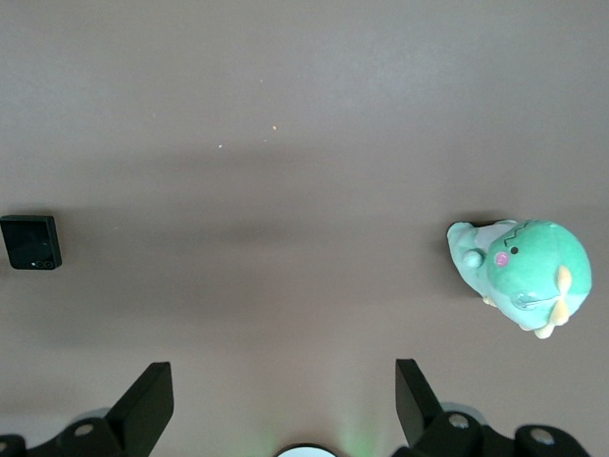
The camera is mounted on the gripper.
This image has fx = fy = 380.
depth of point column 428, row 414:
4in
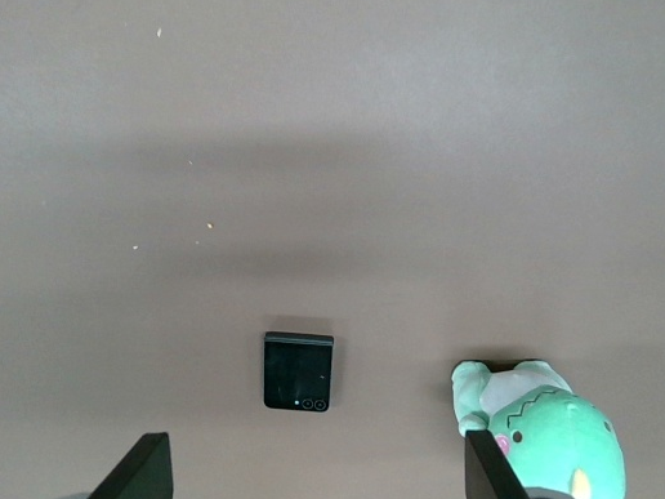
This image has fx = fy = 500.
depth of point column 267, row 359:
21in
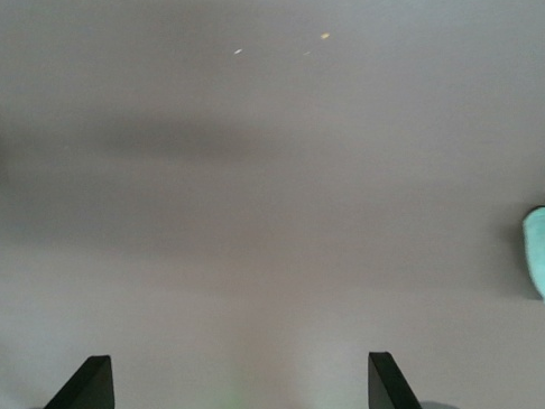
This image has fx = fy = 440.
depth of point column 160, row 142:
18in
